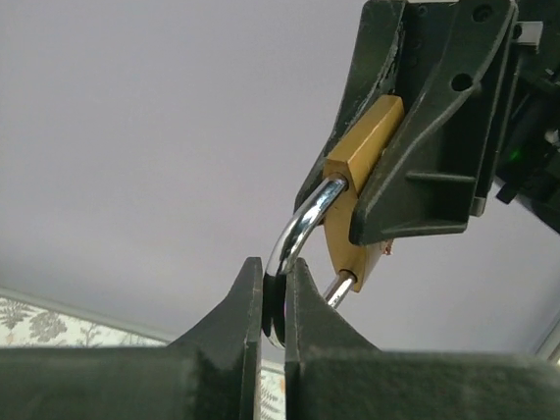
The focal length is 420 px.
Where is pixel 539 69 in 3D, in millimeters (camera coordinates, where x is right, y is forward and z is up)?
(154, 247, 83)

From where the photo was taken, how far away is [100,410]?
1.24 inches

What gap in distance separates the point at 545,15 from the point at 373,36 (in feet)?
0.383

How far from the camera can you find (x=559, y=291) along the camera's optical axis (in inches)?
27.65

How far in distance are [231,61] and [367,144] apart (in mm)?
485

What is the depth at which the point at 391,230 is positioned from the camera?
0.515 feet

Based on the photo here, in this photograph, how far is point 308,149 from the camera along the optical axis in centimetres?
62.9

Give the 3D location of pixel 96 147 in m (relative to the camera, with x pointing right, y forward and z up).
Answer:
(-0.284, 0.653, 0.096)

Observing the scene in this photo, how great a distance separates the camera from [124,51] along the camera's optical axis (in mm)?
596

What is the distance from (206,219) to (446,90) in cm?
55.7

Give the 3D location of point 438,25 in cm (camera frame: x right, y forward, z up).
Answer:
(7.4, 19.4, 8.6)

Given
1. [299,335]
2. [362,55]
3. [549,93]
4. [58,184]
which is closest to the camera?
[299,335]

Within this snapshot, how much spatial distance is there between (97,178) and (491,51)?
62.9 cm

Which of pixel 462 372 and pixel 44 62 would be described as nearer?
pixel 462 372

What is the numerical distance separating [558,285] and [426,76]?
0.668 m

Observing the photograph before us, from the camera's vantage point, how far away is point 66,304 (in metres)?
0.730

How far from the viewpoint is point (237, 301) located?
0.100 meters

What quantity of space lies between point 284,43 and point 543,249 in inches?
20.49

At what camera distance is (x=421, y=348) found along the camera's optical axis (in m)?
0.769

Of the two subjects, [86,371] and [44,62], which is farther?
[44,62]

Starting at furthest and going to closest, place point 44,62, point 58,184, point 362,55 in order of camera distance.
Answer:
point 58,184, point 44,62, point 362,55

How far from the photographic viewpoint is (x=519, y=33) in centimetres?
18.3
